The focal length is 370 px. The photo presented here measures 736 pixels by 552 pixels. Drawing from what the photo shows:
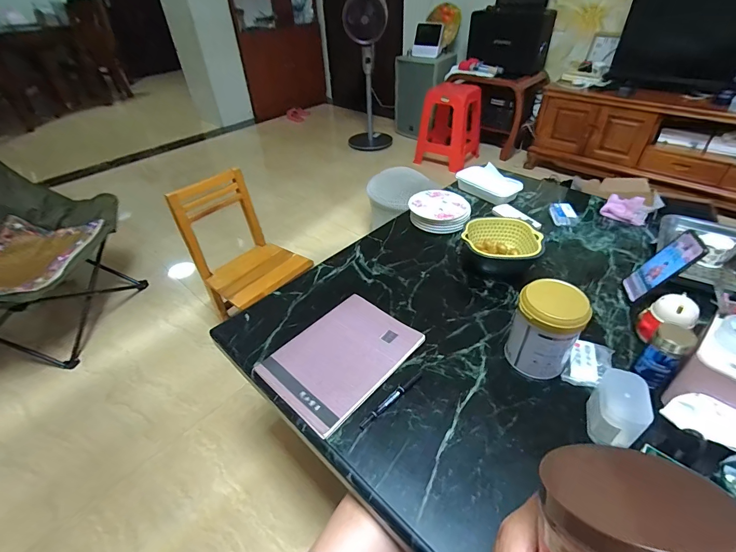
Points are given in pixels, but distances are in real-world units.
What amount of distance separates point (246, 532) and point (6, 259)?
1.247 m

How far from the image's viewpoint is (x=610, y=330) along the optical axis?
2.294ft

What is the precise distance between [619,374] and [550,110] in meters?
2.167

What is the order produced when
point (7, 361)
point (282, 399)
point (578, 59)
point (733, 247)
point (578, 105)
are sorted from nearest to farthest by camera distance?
point (282, 399), point (733, 247), point (7, 361), point (578, 105), point (578, 59)

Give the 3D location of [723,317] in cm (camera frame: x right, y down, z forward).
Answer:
(53.2, 6.2, 54.7)

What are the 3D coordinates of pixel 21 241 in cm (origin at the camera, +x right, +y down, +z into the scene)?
(-131.6, -13.1, 138.9)

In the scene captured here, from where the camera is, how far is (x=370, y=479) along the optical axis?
50.9 cm

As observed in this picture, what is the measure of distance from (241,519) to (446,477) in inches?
27.84

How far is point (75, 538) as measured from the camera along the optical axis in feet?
3.064

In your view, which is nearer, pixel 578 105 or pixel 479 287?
pixel 479 287

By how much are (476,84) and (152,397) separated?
2.563 meters

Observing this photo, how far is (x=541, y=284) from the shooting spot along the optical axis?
0.583 meters

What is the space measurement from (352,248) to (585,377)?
57.0 cm

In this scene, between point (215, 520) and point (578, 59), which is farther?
point (578, 59)

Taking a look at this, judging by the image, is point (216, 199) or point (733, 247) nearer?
point (733, 247)

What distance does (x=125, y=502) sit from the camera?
0.991 metres

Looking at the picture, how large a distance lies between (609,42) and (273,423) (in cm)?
272.3

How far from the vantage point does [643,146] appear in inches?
76.94

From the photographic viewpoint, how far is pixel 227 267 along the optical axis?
1226mm

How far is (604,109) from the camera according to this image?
6.463 feet

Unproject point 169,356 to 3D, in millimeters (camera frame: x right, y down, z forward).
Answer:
(-722, 293, 1330)

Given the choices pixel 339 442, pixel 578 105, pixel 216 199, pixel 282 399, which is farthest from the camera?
pixel 578 105

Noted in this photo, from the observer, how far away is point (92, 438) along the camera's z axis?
3.780 ft
